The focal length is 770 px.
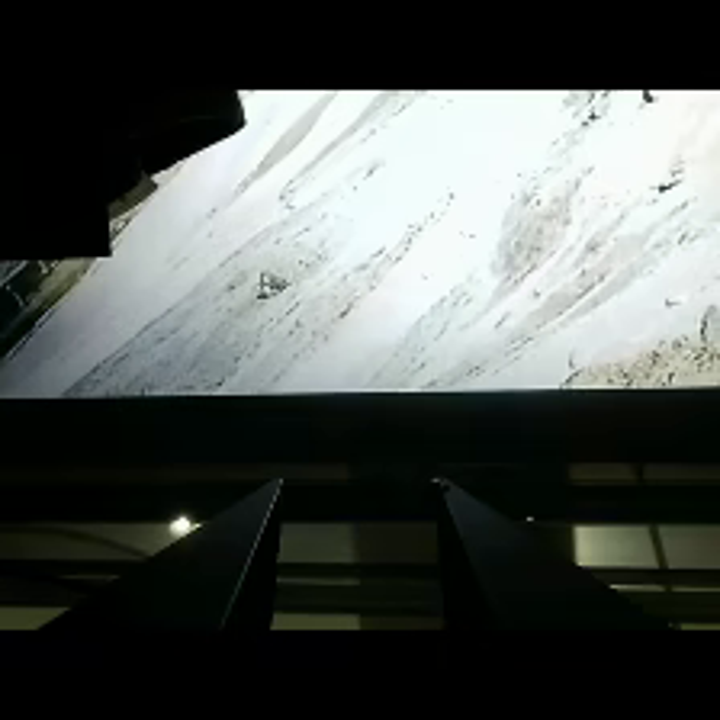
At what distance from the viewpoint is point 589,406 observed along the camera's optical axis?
37.5 centimetres

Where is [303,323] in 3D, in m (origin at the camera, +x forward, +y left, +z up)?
(0.396, 0.016, 0.025)

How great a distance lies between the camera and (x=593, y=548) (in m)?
0.391

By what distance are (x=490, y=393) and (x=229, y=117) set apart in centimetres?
18.0

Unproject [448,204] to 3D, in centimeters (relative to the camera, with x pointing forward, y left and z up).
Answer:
(36.5, -5.3, 8.0)

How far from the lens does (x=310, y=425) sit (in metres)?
0.410

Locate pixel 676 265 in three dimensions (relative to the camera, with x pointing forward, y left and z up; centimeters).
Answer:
(35.0, -15.5, 4.9)

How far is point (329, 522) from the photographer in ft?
1.384

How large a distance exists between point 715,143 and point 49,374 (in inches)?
14.05

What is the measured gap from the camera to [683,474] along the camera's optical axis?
1.225 feet

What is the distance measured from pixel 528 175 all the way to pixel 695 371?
0.395ft

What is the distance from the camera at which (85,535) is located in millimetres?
460

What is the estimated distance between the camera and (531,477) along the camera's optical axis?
39.0 cm

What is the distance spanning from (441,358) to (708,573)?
0.557 ft

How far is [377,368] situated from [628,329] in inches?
4.78

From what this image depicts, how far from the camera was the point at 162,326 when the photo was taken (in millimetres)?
414

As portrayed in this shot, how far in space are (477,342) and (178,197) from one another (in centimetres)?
16.8

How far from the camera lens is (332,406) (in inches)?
15.93
